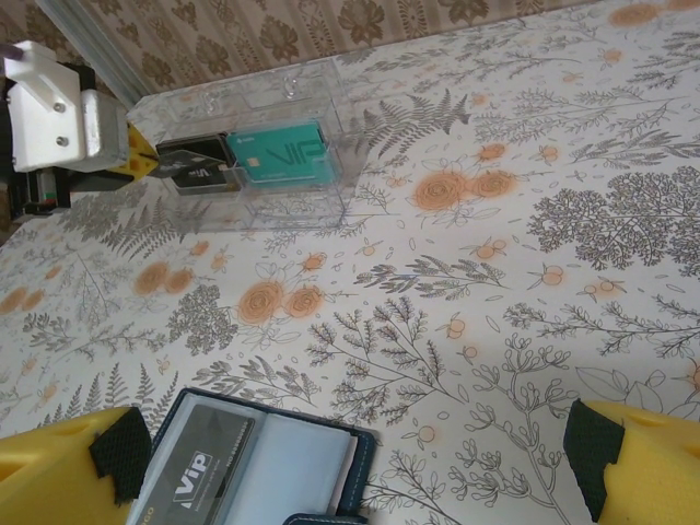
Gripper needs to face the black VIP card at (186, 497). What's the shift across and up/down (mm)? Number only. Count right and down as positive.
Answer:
-101, 164
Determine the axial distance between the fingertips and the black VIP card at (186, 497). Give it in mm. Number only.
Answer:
102
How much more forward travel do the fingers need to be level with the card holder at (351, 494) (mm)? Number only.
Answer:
82
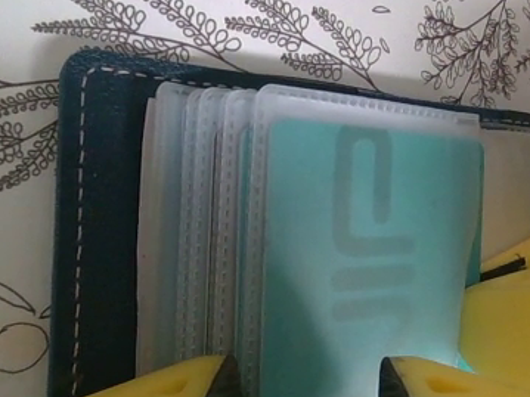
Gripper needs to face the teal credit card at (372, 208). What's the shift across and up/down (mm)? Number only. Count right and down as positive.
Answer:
12, -18
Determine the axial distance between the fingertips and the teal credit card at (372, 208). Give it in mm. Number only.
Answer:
27
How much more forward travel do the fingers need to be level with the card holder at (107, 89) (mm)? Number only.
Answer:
21
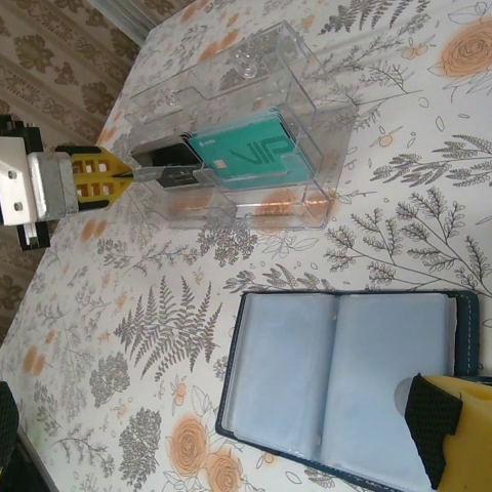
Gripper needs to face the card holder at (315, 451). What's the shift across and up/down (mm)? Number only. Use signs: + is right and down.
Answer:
59, 125
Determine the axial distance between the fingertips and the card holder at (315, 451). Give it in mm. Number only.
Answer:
81
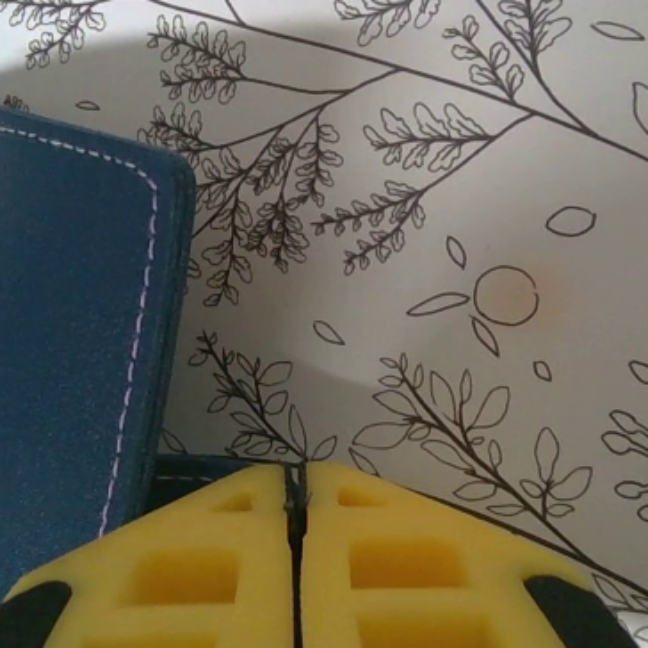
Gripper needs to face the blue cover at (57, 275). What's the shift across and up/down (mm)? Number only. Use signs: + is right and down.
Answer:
-31, -28
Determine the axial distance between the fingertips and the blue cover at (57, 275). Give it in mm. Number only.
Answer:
11
